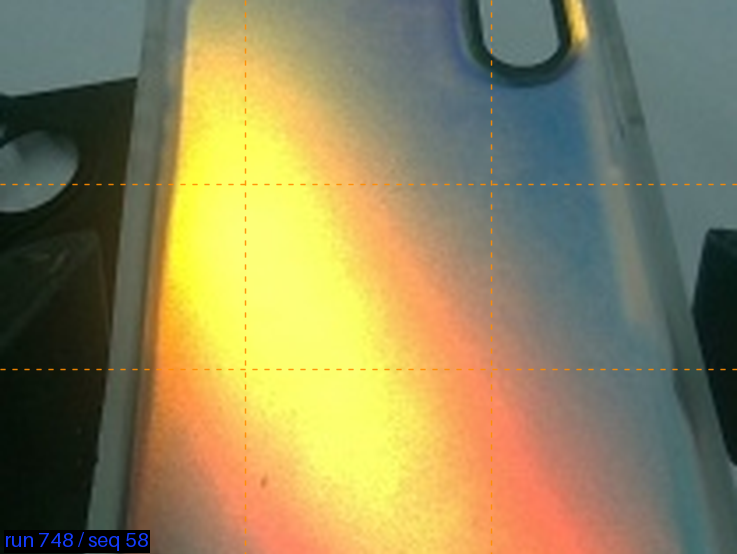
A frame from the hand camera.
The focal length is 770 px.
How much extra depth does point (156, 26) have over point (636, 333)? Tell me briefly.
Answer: 2.6 centimetres.
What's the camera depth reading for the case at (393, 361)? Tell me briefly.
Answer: Roughly 9.0 centimetres.
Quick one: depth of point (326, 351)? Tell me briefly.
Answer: Maybe 9.1 centimetres.
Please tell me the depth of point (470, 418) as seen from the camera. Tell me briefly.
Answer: The depth is 8.7 centimetres.
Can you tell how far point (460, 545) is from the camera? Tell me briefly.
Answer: That's 8.1 centimetres.
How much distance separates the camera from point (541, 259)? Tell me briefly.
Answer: Roughly 9.5 centimetres from the viewpoint.
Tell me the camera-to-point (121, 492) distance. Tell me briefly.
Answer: Looks like 8.5 centimetres.
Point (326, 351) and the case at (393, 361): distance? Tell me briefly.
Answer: About 0.8 centimetres.
